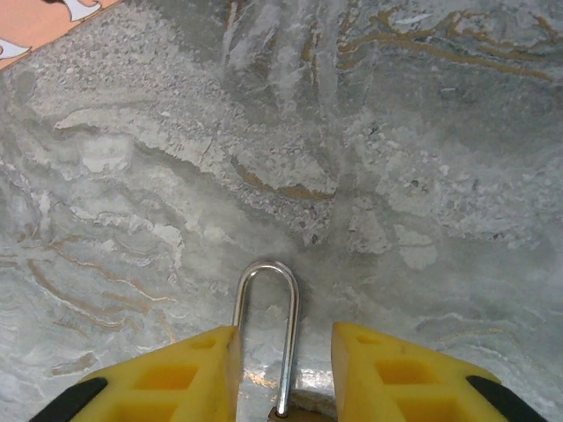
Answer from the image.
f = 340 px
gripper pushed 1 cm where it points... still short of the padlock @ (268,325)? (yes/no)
yes
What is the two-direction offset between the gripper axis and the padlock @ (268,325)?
0.6 cm left and 2.1 cm down
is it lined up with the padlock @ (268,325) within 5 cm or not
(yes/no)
yes
